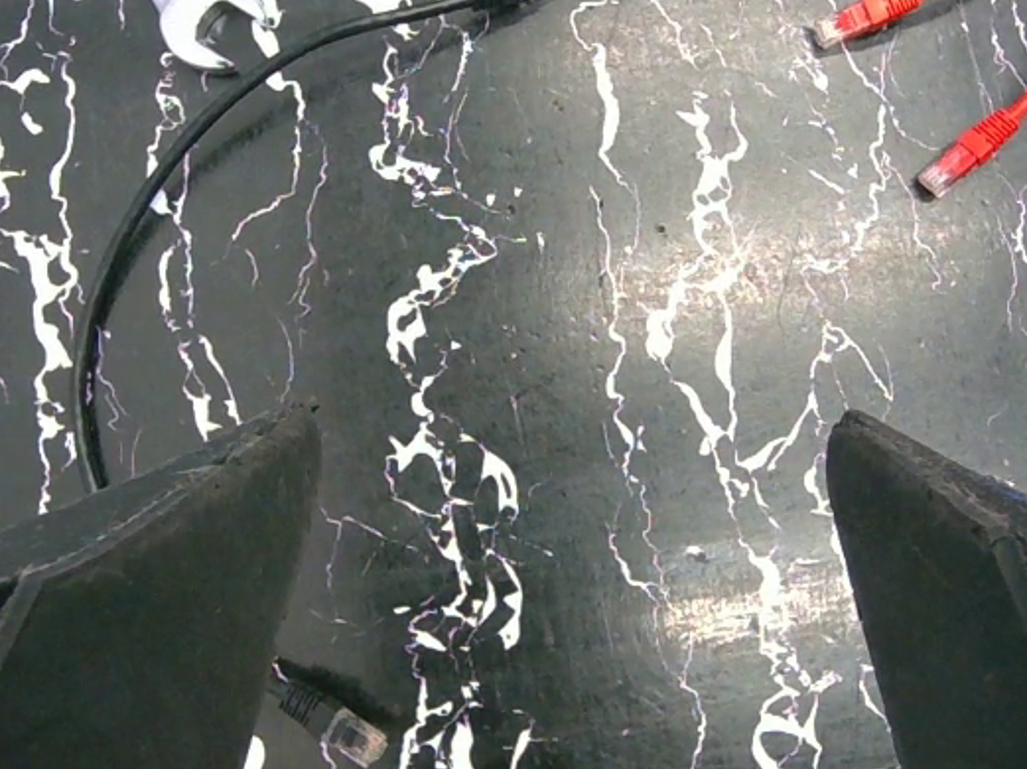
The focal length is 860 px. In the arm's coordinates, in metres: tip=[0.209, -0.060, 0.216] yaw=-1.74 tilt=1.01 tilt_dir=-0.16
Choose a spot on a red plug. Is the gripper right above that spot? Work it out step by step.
Red plug: pixel (886, 4)
Where the gripper would land: (578, 427)
Gap right in the image ~ 0.128 m
Gap up in the image ~ 0.177 m
Image right, in the arm's axes = (cos(yaw), sin(yaw)) = (cos(-1.74), sin(-1.74)) = (-0.168, -0.986)
Image up, in the arm's axes = (-sin(yaw), cos(yaw)) = (0.986, -0.168)
Move = gap right * image right + gap up * image up = 0.128 * (-0.168, -0.986) + 0.177 * (0.986, -0.168) = (0.153, -0.156) m
New position = tip + move = (0.209, -0.060) + (0.153, -0.156) = (0.362, -0.216) m
Distance to move = sqrt(0.153**2 + (-0.156)**2) = 0.219 m
Lined up (within 0.02 m)? 0.219 >= 0.02, so no
